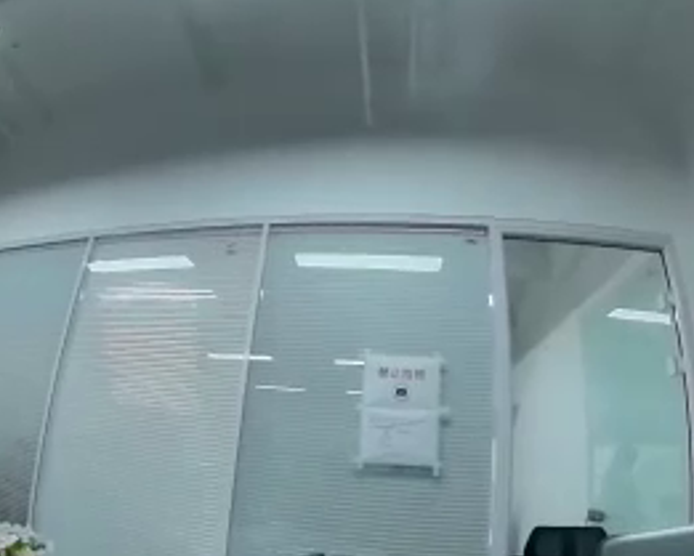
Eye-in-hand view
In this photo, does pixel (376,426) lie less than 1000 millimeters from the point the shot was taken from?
no
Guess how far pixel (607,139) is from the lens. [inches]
around 90.0 inches
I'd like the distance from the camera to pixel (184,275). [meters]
around 2.243 meters
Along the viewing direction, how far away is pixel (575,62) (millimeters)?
around 2591 millimeters
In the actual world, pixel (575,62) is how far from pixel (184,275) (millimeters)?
around 2991 millimeters
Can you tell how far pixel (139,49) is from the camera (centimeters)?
around 286.1 centimeters
